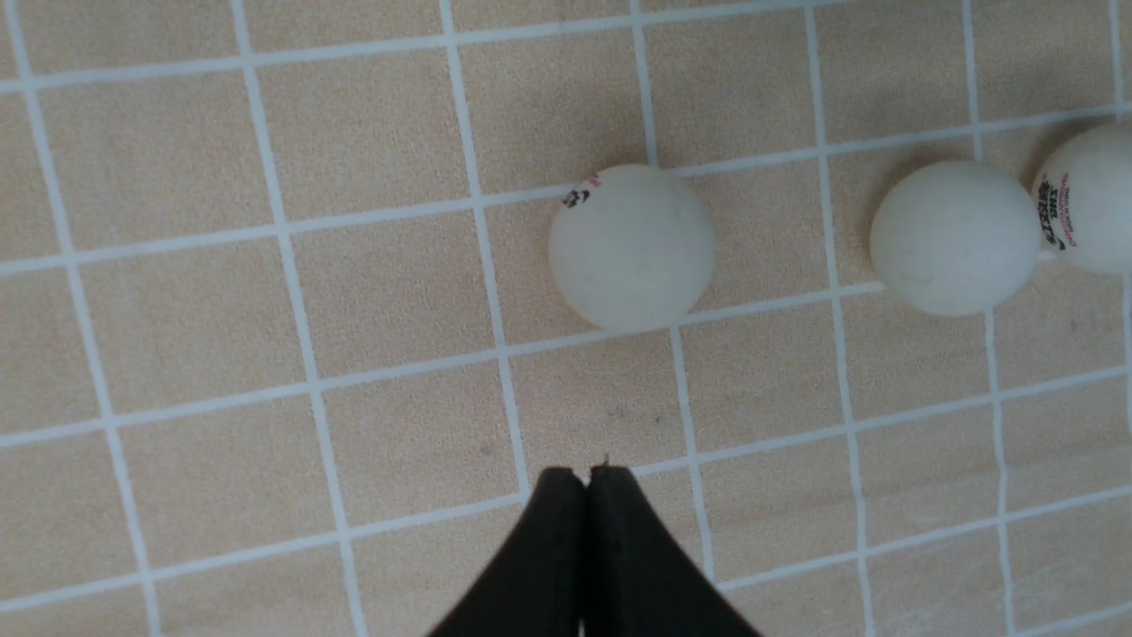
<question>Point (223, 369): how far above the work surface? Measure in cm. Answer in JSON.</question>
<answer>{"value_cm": 0.0}</answer>
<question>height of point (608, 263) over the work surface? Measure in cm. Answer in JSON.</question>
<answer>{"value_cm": 3.4}</answer>
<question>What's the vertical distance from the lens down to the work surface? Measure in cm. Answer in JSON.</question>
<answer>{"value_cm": 20.3}</answer>
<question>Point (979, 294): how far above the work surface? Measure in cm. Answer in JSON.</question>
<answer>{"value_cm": 3.3}</answer>
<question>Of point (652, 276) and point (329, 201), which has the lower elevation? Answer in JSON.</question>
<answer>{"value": "point (329, 201)"}</answer>
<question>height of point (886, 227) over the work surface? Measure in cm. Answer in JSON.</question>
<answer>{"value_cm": 1.9}</answer>
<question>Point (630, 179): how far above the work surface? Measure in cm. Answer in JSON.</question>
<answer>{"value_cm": 2.8}</answer>
